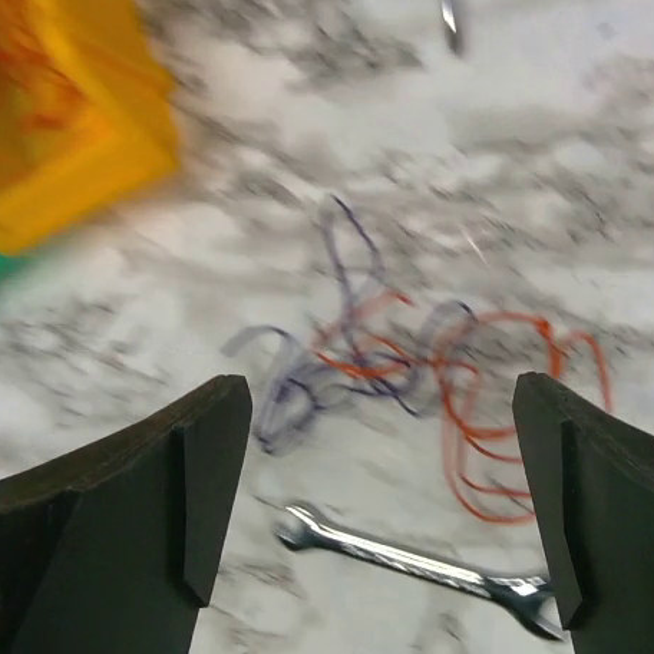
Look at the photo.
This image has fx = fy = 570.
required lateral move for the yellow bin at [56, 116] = Left.
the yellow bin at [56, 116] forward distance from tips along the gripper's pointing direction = 21.8 cm.
